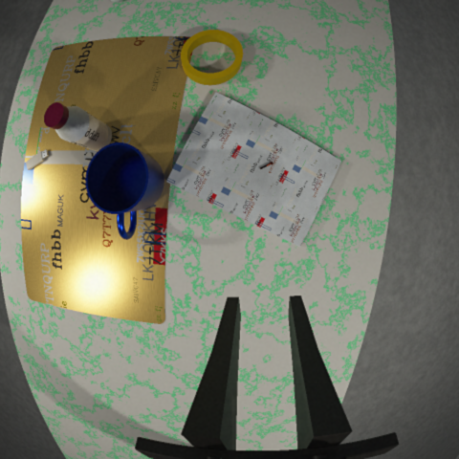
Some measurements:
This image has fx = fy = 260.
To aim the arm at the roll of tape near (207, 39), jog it 0.089 meters left and 0.217 meters up.
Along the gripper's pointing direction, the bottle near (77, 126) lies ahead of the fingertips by 0.165 meters.
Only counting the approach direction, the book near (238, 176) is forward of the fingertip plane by 0.257 meters.
